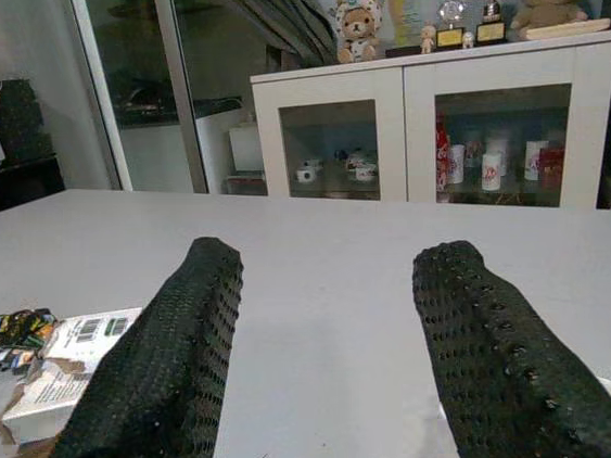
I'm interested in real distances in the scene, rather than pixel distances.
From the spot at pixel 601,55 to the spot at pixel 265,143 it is 70.6 cm.
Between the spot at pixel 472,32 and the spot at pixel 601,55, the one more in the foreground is the spot at pixel 601,55.
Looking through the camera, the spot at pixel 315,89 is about 99.9 cm away.
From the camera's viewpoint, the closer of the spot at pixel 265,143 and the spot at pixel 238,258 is the spot at pixel 238,258.
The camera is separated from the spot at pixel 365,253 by 46.4 cm.
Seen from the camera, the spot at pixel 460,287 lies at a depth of 8.1 cm.
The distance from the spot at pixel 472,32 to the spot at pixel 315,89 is 44.1 cm.
